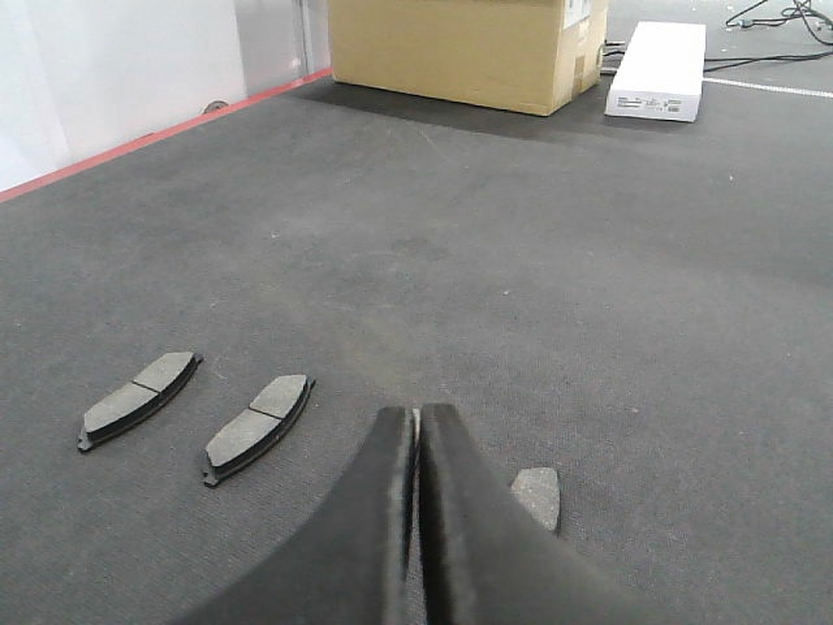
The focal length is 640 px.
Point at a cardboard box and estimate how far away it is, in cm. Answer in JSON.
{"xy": [513, 55], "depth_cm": 104.9}
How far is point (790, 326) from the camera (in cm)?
57.3
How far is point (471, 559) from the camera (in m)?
0.071
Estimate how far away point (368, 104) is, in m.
1.151
